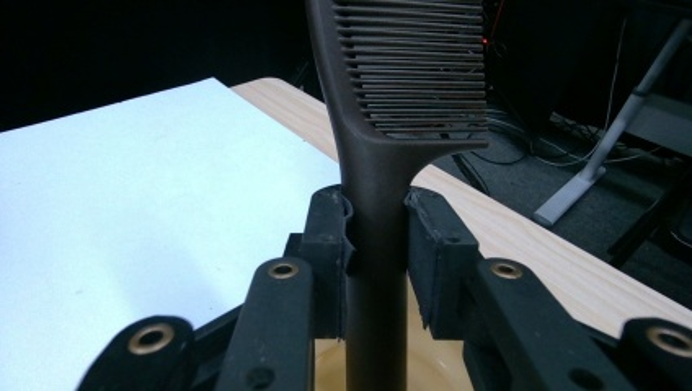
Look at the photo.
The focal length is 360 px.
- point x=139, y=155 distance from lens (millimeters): 346
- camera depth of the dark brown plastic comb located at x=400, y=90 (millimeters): 95
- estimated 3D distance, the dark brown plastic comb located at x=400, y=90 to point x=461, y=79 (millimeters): 18
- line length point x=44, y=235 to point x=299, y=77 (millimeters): 1242
